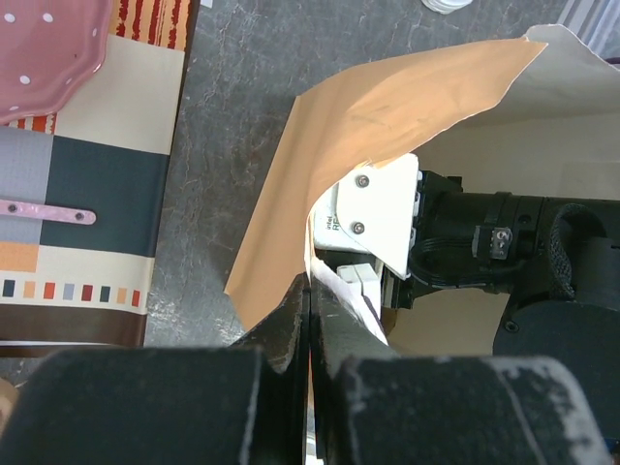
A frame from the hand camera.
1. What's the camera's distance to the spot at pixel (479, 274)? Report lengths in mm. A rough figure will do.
200
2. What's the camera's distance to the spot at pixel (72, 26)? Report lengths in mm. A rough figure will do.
299
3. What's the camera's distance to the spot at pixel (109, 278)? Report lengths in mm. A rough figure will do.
334
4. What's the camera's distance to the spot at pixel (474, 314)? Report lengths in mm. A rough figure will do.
268
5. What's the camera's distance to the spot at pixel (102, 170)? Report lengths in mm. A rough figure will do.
324
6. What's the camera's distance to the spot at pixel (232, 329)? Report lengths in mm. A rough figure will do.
381
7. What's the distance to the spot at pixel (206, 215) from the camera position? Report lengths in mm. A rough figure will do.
362
